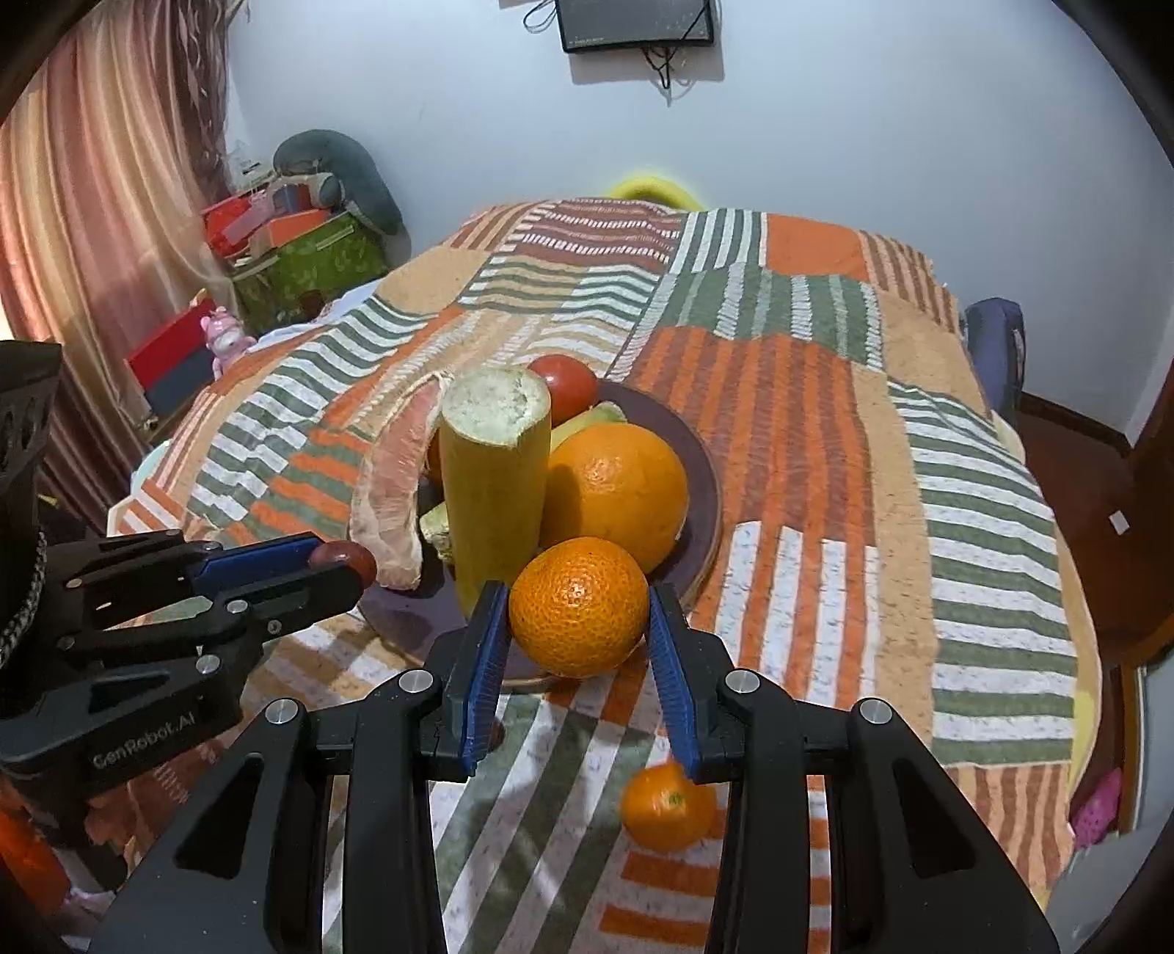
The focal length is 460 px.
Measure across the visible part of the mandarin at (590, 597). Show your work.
Actual size ≈ 3.6 cm
Endpoints: (530, 658), (632, 557)
Size in pixels = √((632 − 530)² + (658 − 557)²) = 144 px
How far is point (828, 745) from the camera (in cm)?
6.0
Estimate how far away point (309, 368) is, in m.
0.35
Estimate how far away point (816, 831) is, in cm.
11.3
